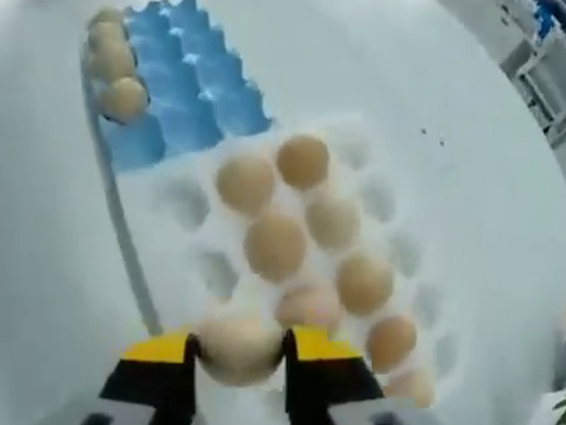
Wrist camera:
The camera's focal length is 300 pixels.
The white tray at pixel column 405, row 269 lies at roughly 9.4 inches from the camera.
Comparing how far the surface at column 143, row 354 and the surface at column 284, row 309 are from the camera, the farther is the surface at column 284, row 309.
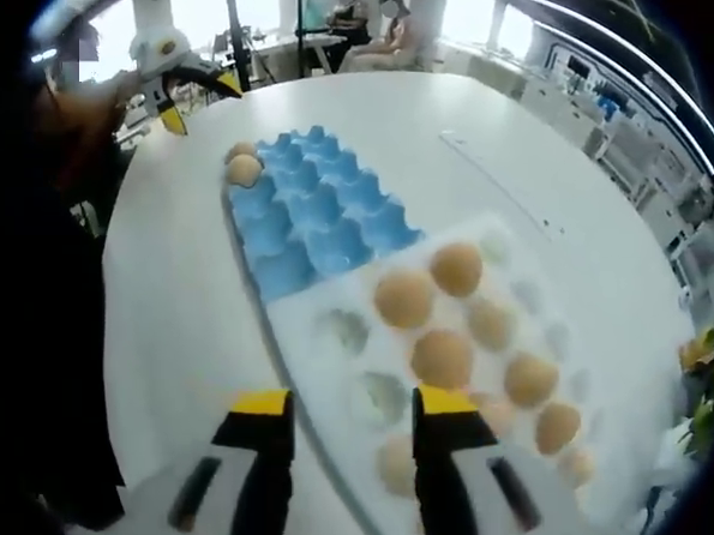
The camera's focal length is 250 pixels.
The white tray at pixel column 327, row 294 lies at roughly 6.8 inches from the camera.
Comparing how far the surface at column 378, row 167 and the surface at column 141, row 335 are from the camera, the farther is the surface at column 378, row 167.
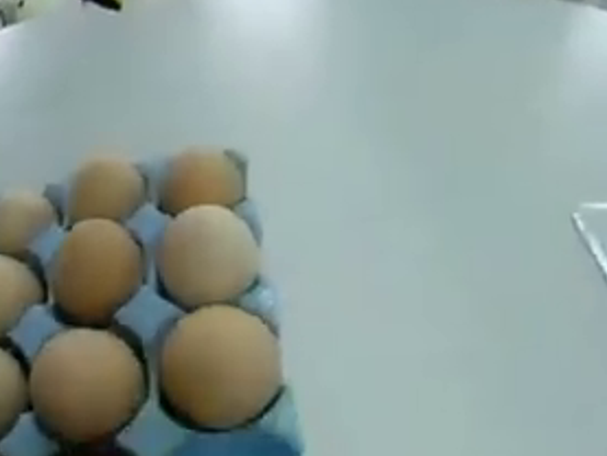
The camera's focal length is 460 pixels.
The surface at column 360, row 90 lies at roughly 12.9 inches from the camera.
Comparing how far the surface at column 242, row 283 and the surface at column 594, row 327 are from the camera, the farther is the surface at column 594, row 327.
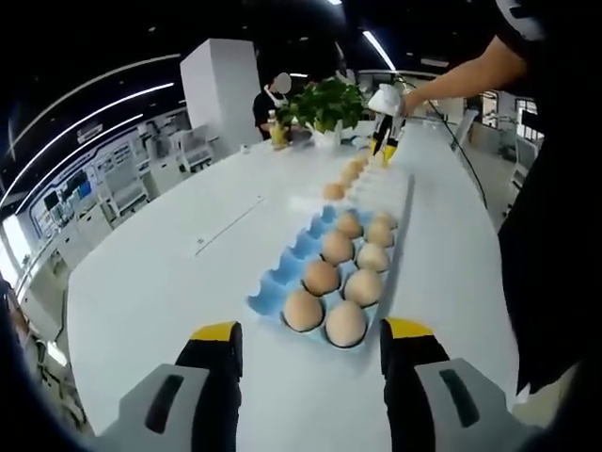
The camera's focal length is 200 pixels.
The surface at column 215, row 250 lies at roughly 14.0 inches from the camera.
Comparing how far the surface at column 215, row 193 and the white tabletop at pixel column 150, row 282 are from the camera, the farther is the surface at column 215, row 193.
